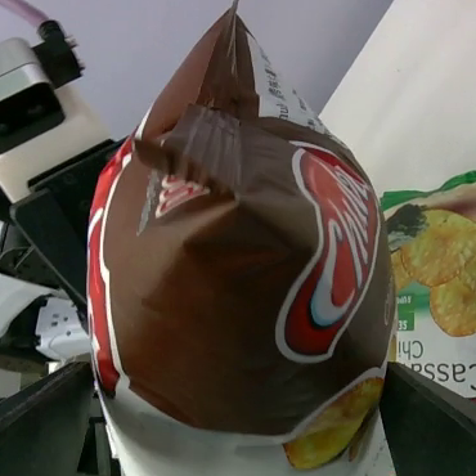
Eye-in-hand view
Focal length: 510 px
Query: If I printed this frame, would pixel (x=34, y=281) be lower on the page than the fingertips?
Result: no
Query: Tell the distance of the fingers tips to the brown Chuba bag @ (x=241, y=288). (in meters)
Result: about 0.059 m
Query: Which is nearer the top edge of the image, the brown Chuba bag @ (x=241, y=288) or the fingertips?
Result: the brown Chuba bag @ (x=241, y=288)
